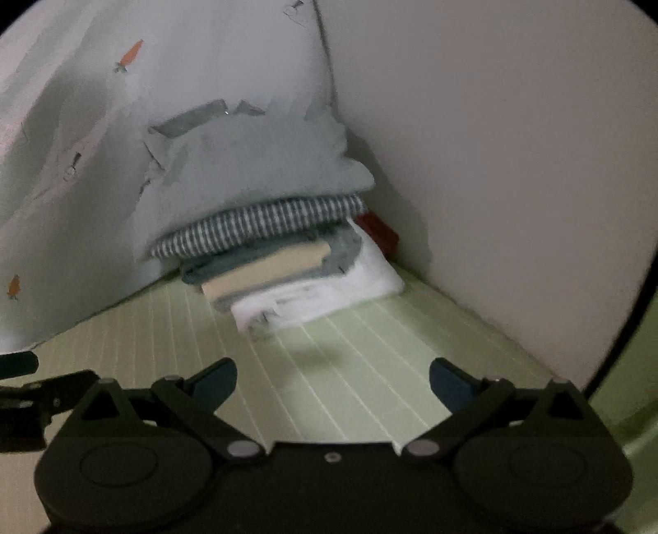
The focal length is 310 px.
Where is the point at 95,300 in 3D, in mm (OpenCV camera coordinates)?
(-512, 35, 505)

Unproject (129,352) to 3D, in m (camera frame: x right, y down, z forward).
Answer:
(-0.323, 0.107, 0.393)

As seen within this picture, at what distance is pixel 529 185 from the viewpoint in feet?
0.794

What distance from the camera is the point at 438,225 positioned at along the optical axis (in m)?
0.396

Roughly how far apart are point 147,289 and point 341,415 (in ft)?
1.582

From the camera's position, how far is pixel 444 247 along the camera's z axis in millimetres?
403

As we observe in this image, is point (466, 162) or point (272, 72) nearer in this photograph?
point (466, 162)

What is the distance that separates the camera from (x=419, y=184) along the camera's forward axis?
1.305 ft

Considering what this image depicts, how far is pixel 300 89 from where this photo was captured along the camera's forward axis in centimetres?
44.9

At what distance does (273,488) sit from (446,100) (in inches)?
14.50

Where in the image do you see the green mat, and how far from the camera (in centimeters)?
(350, 349), 36.8 centimeters

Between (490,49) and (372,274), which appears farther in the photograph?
(372,274)

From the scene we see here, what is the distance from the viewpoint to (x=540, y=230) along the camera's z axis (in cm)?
25.2

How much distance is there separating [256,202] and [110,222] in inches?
13.58

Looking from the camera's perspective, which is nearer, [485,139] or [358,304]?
[485,139]

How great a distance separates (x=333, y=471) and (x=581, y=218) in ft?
0.928

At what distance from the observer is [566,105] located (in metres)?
0.166

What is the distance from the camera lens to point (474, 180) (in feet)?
1.006

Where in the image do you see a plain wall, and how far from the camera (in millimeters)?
(513, 143), 237 millimeters

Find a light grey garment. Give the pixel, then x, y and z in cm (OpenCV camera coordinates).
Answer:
[255, 173], at (-9.1, -12.7, 32.6)
